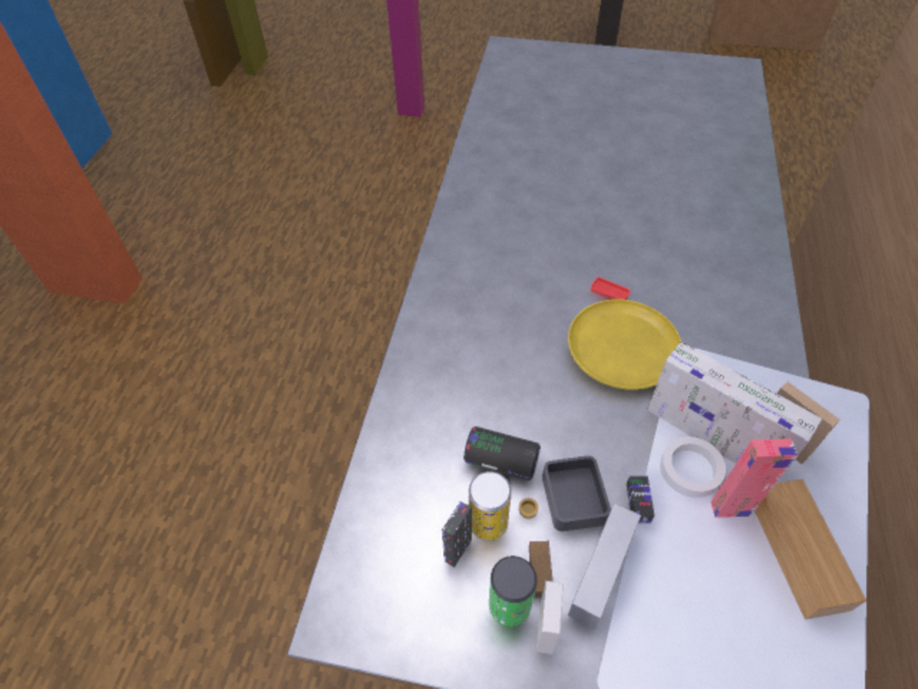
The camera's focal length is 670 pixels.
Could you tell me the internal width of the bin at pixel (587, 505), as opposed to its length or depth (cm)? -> 8 cm
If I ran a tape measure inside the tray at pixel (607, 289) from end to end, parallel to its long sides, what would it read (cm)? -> 7 cm
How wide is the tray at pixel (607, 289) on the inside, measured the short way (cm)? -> 3 cm
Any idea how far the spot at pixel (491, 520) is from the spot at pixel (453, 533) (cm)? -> 8 cm
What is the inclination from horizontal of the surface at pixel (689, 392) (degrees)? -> 90 degrees
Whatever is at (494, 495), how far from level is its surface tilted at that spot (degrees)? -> 0 degrees
